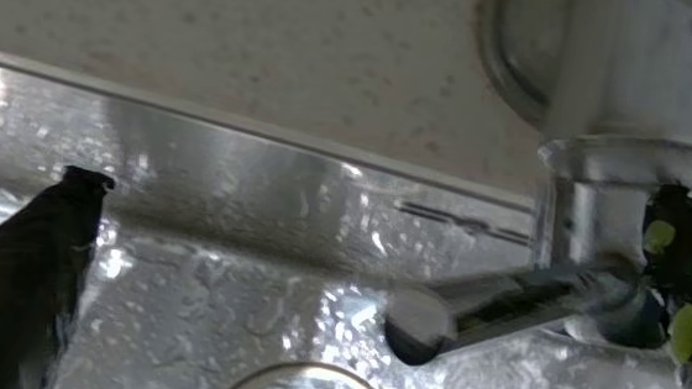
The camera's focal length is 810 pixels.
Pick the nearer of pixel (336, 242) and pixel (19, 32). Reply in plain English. Pixel (19, 32).
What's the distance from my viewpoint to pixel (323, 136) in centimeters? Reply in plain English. Looks like 20.7 centimetres.
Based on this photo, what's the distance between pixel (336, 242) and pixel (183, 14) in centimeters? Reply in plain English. Best guess: 15.6 centimetres.
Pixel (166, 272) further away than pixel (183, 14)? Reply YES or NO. YES.
